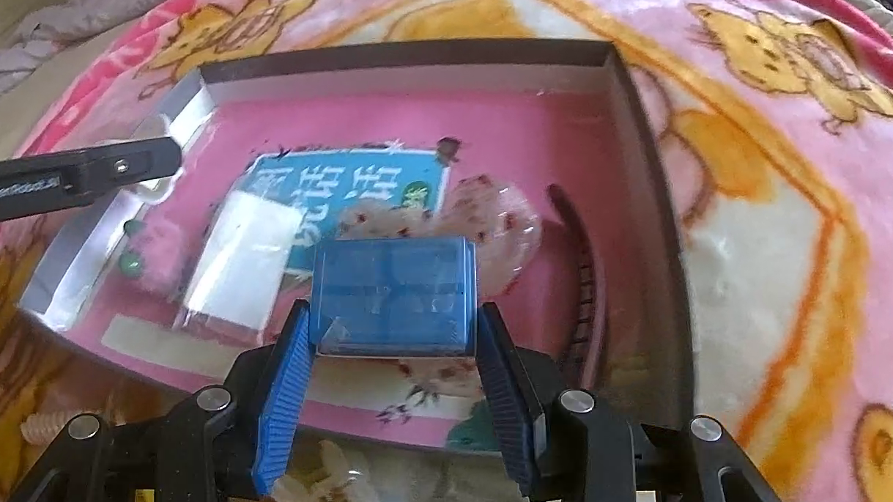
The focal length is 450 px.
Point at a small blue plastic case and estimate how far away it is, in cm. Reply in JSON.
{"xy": [384, 295], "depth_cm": 10.7}
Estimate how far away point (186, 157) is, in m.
0.294
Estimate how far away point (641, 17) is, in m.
0.323
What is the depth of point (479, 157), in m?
0.239
